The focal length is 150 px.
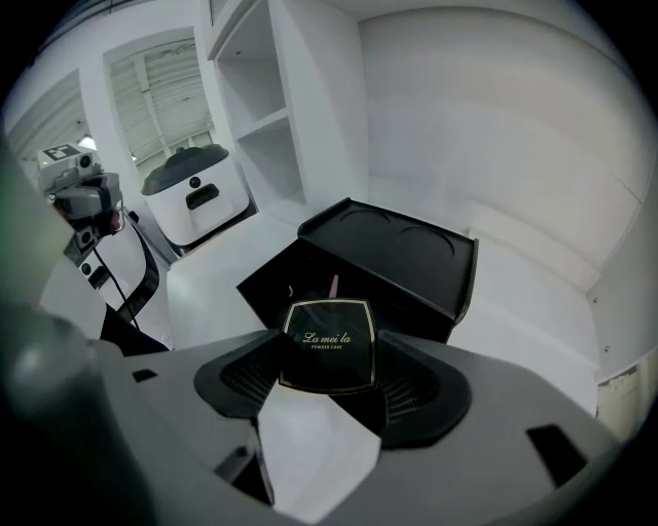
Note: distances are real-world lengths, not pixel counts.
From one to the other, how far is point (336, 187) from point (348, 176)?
4.7 centimetres

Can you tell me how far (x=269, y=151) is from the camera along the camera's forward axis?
1.351 ft

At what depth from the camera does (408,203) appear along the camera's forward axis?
37.3 cm

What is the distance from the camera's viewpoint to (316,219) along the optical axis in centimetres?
25.4

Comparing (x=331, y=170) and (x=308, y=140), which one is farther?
(x=331, y=170)

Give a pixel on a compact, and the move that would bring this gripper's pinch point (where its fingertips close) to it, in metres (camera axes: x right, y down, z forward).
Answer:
(330, 344), offset (0.008, 0.000, -0.017)

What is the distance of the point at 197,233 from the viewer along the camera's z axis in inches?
24.91

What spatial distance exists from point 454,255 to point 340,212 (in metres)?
0.196

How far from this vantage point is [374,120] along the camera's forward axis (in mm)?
299

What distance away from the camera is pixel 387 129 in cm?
29.6

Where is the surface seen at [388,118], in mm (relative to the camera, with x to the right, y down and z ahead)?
(136, -327, 276)

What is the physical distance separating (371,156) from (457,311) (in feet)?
1.341

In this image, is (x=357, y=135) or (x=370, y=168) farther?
(x=370, y=168)

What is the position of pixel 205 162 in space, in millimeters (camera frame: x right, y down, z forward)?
(-585, -453, 547)

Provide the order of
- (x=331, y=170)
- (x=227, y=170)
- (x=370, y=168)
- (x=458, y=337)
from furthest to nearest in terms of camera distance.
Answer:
(x=227, y=170)
(x=370, y=168)
(x=331, y=170)
(x=458, y=337)

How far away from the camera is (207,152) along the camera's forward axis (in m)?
0.543

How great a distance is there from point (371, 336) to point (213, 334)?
0.833 ft

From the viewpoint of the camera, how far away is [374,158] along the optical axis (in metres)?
0.365
